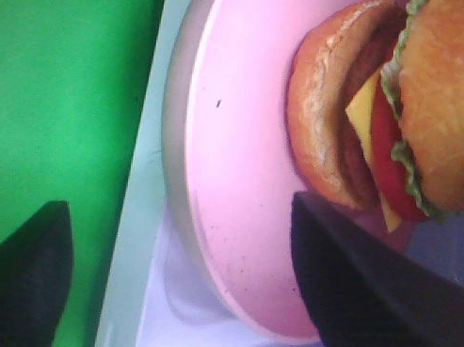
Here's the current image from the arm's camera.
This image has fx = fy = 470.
### Is the burger at (404, 104) rightward of where the gripper currently is?
[1] No
[2] Yes
2

### Estimate how much forward motion is left before the fingertips draw level with the burger at (404, 104).
[1] 8.4 centimetres
[2] 4.6 centimetres
1

### If you want to line up with the pink plate at (251, 114), is it a left or a right move?
[1] right
[2] left
1

### For this image, determine the depth of the pink plate at (251, 114).
[1] 22.5 centimetres
[2] 49.0 centimetres
1

